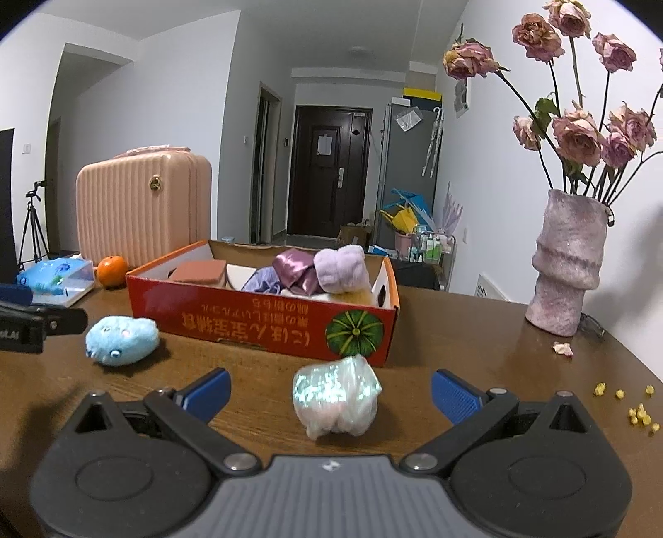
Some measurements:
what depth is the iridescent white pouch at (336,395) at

About 203 millimeters from the camera.

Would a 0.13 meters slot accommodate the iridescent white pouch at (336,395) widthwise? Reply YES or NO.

YES

